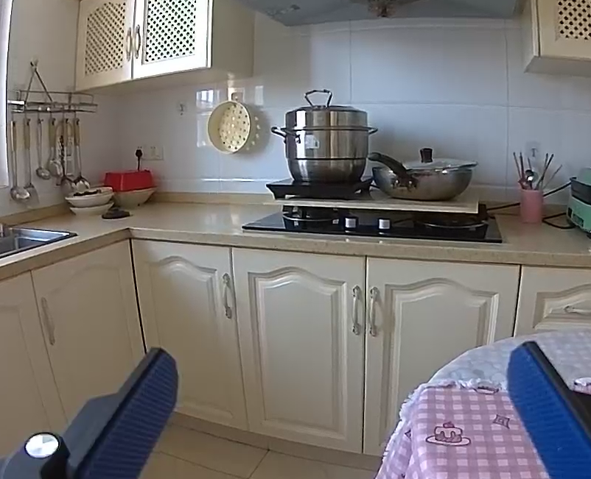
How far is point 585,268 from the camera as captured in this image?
966 mm

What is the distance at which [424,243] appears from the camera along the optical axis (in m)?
1.128

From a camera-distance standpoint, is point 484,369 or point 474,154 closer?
point 484,369

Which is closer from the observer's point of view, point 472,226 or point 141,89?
point 472,226

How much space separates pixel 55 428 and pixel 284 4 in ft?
5.083

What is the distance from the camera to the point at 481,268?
3.508 feet

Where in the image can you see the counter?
(190, 222)

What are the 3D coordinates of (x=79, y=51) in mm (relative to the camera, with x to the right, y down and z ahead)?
(-993, -834, 1761)

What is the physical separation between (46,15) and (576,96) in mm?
2152

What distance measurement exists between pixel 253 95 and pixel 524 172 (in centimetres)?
110.7

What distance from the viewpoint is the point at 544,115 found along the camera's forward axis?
1400mm

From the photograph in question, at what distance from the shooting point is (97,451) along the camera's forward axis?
84mm

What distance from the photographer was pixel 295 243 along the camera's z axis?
1.248 m

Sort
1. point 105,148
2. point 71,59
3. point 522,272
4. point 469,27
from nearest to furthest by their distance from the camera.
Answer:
1. point 522,272
2. point 469,27
3. point 71,59
4. point 105,148

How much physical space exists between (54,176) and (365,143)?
51.50 inches

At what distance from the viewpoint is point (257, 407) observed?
1.440m

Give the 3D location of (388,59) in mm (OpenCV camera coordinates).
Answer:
(339, -676, 1579)

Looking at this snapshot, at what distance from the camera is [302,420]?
1385 millimetres
